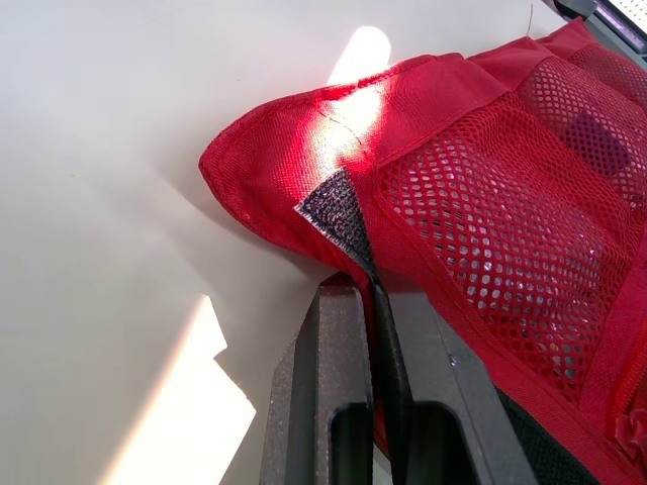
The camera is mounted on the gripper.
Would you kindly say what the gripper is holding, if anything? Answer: The gripper is holding the edge of a red fabric item with mesh panels and a dark strip.
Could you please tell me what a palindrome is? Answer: A palindrome is a word or phrase that reads the same forwards and backwards, such as "level".
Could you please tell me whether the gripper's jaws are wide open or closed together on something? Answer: The jaws are closed together, with material pinched between them.
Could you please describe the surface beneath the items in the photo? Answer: It is a smooth, plain white or pale grey surface with bright patches of light on it.
depth of the spot near [335, 207]
No need to be exact. Answer: 0.09 metres
